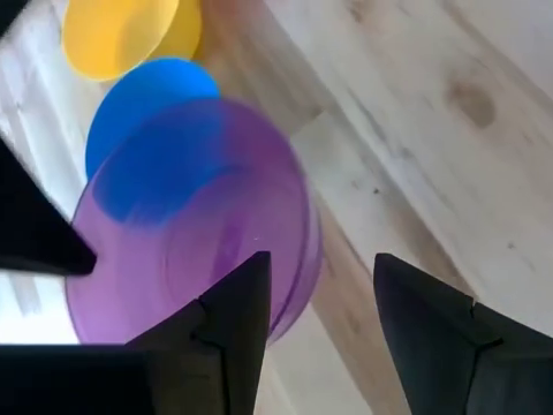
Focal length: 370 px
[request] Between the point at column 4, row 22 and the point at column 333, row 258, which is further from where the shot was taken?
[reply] Of the point at column 333, row 258 and the point at column 4, row 22, the camera is farther from the point at column 333, row 258.
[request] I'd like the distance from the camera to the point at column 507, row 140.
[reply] The scene depth at the point at column 507, row 140 is 0.211 metres.
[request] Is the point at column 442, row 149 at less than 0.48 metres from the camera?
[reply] Yes.
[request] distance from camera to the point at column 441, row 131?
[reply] The point at column 441, row 131 sits 0.227 metres from the camera.
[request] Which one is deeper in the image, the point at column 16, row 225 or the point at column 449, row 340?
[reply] Between the point at column 16, row 225 and the point at column 449, row 340, the one that lies farther from the camera is the point at column 16, row 225.
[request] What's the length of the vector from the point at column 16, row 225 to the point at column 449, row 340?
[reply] The real-world distance between the point at column 16, row 225 and the point at column 449, row 340 is approximately 0.157 metres.
